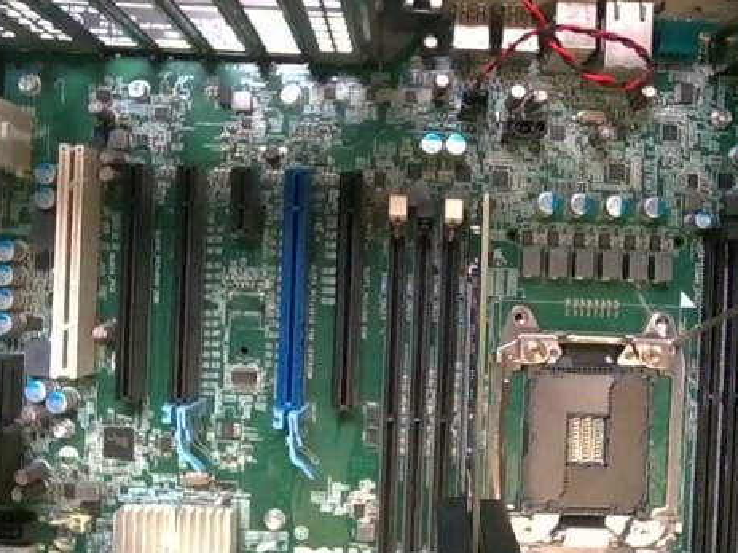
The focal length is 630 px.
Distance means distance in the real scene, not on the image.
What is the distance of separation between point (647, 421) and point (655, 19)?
0.506 feet

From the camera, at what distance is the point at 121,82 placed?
25.3 centimetres

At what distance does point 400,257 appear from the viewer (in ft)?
0.793

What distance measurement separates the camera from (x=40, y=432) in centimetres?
25.2

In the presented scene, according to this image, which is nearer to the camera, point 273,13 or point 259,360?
point 273,13

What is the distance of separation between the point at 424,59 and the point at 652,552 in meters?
0.212

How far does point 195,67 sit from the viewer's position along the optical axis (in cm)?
25.1

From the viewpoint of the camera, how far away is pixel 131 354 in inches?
9.62

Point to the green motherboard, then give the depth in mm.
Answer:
[361,134], 248 mm

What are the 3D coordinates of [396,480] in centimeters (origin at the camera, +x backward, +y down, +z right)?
(-24.3, 7.9, 1.1)

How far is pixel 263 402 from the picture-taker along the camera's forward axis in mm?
248

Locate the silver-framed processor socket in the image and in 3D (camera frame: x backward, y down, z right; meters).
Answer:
(580,437), at (-0.240, 0.064, 0.084)

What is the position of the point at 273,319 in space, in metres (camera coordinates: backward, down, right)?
(-0.249, 0.017, -0.037)

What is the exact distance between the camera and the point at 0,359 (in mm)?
239

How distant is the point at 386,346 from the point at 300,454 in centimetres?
5.2

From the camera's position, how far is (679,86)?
0.239m

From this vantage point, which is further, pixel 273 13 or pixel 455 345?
pixel 455 345

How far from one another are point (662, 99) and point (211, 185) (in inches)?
7.13
